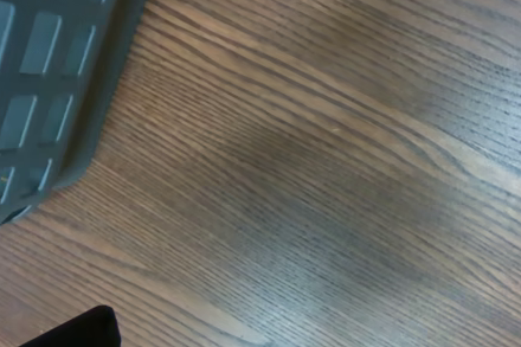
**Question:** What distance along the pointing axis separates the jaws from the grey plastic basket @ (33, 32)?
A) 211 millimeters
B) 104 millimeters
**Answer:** B) 104 millimeters

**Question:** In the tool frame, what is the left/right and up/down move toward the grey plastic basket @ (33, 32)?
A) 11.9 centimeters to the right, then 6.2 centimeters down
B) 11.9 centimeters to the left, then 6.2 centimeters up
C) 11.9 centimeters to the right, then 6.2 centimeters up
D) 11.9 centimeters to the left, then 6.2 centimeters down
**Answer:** B) 11.9 centimeters to the left, then 6.2 centimeters up

